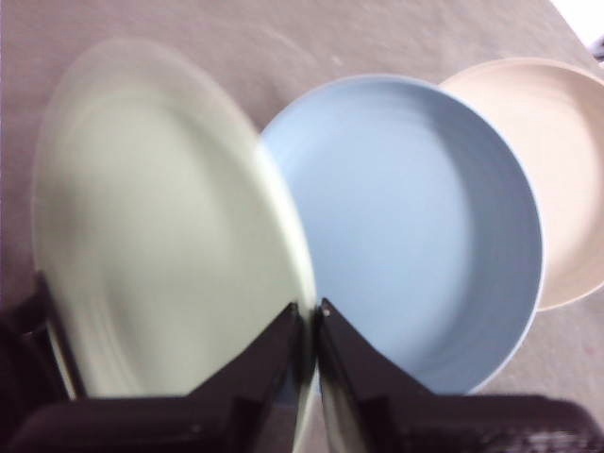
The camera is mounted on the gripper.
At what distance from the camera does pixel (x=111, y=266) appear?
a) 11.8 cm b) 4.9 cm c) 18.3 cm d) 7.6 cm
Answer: c)
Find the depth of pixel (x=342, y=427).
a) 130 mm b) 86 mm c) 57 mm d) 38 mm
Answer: b)
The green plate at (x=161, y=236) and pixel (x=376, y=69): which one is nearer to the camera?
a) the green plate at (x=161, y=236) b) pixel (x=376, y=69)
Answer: a)
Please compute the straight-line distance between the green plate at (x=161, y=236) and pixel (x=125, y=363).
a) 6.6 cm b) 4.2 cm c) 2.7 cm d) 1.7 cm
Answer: a)
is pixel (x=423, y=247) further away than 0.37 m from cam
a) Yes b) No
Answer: b)
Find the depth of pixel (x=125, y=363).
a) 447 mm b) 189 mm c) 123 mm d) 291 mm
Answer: b)
